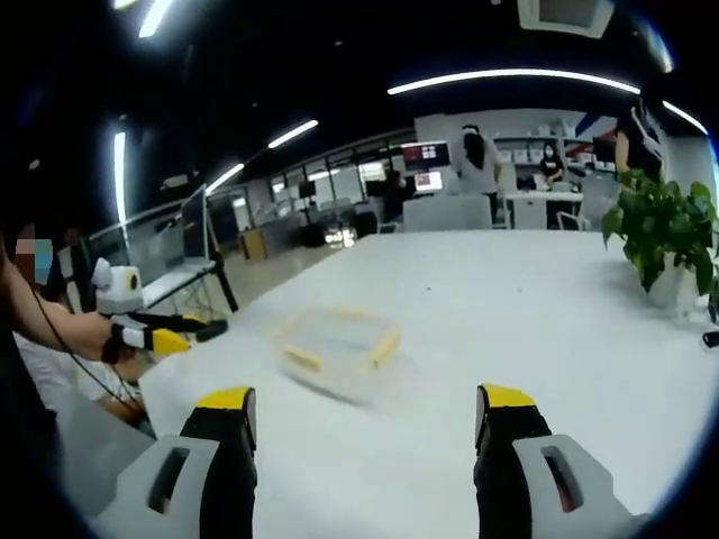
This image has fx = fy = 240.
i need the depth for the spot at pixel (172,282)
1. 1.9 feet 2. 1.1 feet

1

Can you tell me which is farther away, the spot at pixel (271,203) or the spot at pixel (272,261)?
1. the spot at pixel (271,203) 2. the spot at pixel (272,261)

1

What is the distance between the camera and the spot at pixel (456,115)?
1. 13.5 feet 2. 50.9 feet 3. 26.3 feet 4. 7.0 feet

1

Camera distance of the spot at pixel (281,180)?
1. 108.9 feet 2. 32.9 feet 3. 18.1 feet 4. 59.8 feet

3

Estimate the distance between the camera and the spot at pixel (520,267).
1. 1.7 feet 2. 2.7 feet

1

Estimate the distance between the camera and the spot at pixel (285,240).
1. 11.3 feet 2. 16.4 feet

2

